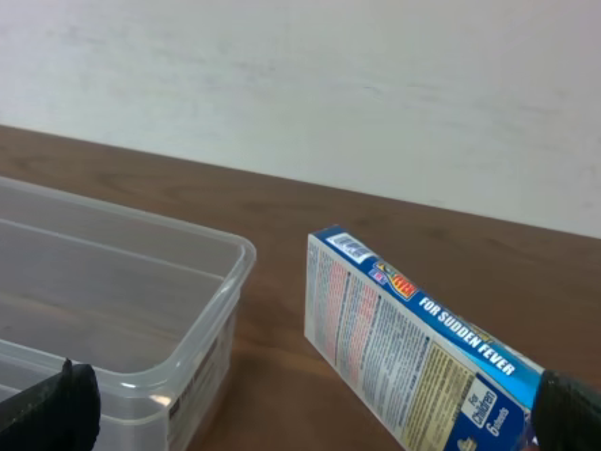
end effector approach offset of the blue Kool Fever box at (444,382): 0.109 metres
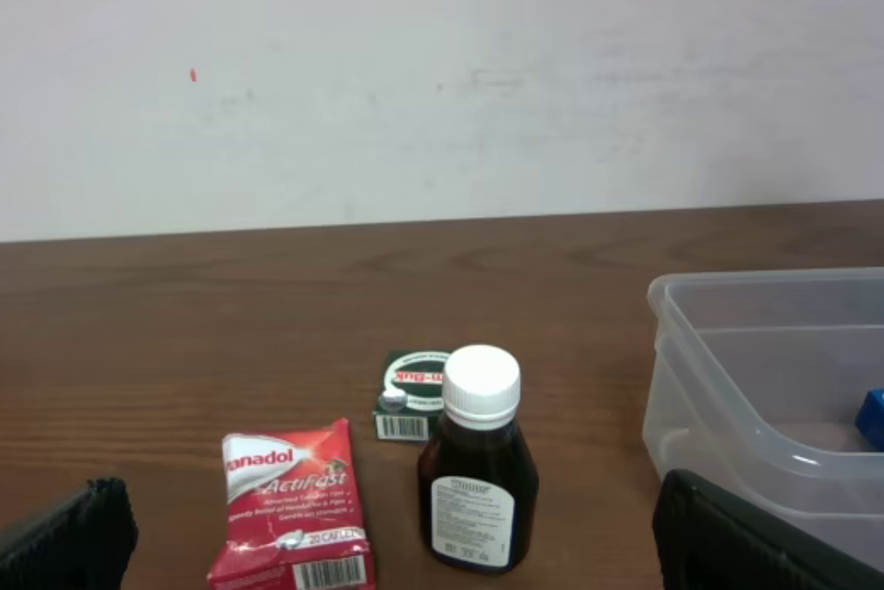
end effector approach offset of the white cap: 0.111 metres
